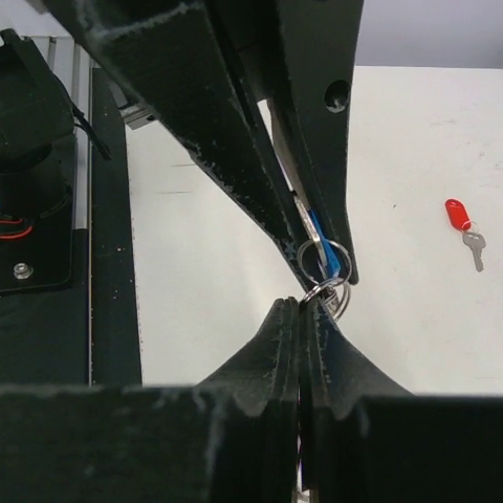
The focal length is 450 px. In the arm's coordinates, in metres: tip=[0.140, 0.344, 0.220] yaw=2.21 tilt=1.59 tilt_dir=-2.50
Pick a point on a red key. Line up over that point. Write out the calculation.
Red key: pixel (459, 220)
Going straight down, the gripper lands at: (258, 479)
Gap right in the image ~ 0.202 m
Gap up in the image ~ 0.267 m
Image right, in the arm's axes = (cos(yaw), sin(yaw)) = (cos(2.21), sin(2.21)) = (-0.597, 0.803)
Image up, in the arm's axes = (-sin(yaw), cos(yaw)) = (-0.803, -0.597)
Move = gap right * image right + gap up * image up = 0.202 * (-0.597, 0.803) + 0.267 * (-0.803, -0.597) = (-0.335, 0.003) m
Goal = tip + move = (0.140, 0.344) + (-0.335, 0.003) = (-0.195, 0.347) m
Distance to move = sqrt((-0.335)**2 + 0.003**2) = 0.335 m
Lined up before moving (within 0.02 m)? 0.335 >= 0.02, so no
